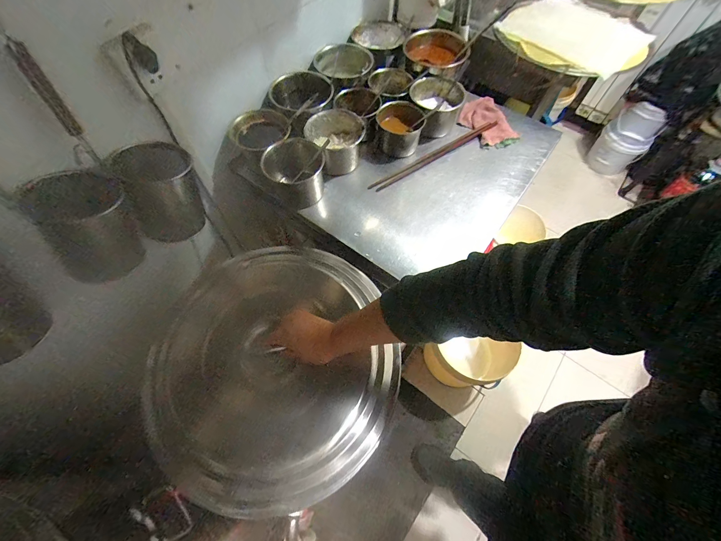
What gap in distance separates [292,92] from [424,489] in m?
1.356

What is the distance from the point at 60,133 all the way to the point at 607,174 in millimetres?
2356

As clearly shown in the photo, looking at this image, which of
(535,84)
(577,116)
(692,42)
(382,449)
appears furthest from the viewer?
(577,116)

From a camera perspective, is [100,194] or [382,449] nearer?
[100,194]

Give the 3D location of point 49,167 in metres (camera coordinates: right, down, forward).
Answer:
(-0.498, -0.165, 0.495)

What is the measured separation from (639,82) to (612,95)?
0.114 metres

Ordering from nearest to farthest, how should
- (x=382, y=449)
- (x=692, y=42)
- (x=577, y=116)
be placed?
(x=382, y=449)
(x=692, y=42)
(x=577, y=116)

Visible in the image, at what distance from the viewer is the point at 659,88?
1597 millimetres

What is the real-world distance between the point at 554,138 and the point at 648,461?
0.756m

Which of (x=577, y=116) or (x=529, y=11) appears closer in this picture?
(x=529, y=11)

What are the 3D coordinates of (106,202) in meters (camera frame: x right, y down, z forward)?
(-0.463, -0.123, 0.562)

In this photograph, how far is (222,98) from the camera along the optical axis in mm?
681

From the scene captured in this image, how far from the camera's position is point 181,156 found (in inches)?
24.09

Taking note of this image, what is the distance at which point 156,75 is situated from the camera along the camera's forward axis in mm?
536

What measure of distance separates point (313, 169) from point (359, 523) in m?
1.193

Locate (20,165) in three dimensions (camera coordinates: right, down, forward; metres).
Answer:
(-0.518, -0.160, 0.471)

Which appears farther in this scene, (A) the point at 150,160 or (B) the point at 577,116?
(B) the point at 577,116

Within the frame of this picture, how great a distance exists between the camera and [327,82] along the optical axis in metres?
0.781

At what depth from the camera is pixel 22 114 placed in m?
0.453

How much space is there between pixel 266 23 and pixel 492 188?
0.658 meters

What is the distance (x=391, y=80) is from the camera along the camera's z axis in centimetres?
85.7

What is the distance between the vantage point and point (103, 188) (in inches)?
21.73

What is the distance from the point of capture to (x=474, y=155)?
2.652ft
